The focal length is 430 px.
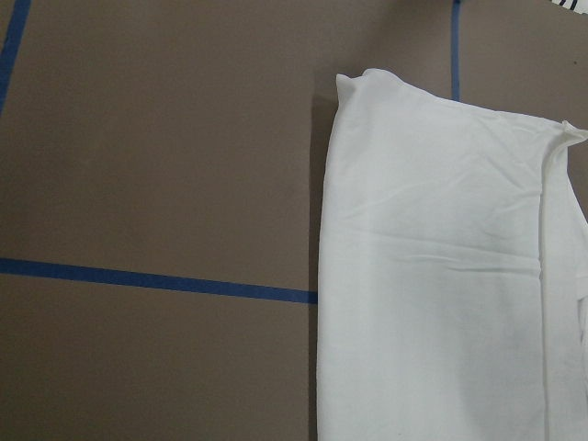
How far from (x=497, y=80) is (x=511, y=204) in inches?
5.64

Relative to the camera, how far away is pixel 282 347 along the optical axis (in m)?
0.329

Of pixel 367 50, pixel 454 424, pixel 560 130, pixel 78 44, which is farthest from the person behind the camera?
pixel 560 130

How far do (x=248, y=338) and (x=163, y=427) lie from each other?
0.082 metres

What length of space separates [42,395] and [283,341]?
0.539 feet

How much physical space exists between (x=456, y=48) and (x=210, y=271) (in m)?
0.356

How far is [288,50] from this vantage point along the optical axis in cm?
38.8

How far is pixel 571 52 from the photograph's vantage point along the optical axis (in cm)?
52.6

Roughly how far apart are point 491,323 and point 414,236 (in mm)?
107

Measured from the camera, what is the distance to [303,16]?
40.2 centimetres

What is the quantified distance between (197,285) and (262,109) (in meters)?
0.158

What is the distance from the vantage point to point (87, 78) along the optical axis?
1.055 feet

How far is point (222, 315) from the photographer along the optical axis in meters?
0.320

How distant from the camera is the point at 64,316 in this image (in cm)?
28.5

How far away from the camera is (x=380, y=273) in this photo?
1.199ft

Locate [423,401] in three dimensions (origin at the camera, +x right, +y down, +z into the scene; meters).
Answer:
(0.107, 0.148, 0.354)

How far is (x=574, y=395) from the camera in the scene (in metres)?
0.411

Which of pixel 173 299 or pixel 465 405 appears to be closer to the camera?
pixel 173 299

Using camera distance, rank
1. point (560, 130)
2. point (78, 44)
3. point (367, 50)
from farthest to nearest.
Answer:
1. point (560, 130)
2. point (367, 50)
3. point (78, 44)

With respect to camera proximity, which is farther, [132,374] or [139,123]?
[139,123]

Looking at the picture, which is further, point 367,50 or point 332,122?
point 367,50

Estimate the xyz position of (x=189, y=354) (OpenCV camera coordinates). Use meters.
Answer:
(-0.075, 0.094, 0.306)

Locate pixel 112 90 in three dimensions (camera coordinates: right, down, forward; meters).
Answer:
(-0.139, -0.101, 0.326)
